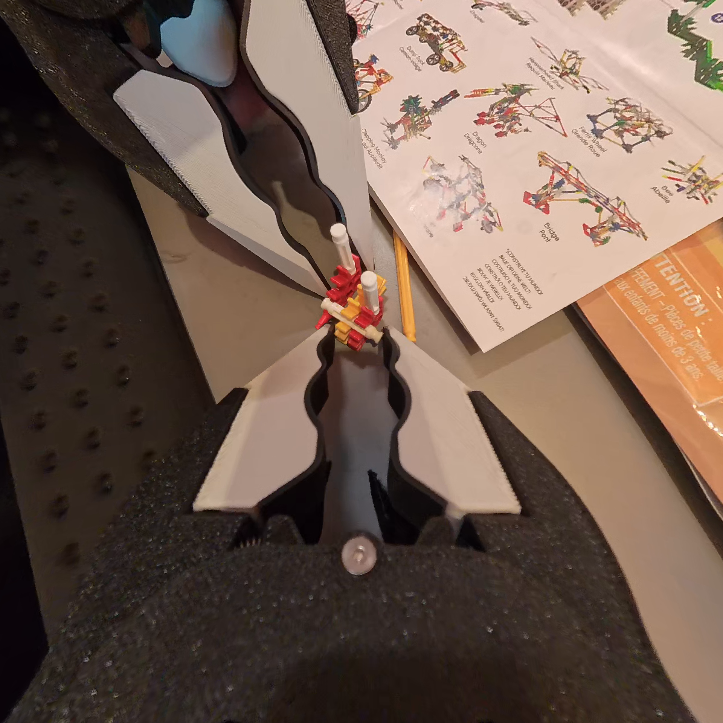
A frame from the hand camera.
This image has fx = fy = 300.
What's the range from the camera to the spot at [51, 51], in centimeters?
8.8 centimeters
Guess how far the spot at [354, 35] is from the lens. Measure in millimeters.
167 millimeters
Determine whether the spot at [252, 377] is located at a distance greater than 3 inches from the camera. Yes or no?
yes
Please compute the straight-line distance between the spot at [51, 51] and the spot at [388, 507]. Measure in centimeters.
19.3 centimeters
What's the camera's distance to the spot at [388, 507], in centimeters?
13.9 centimeters
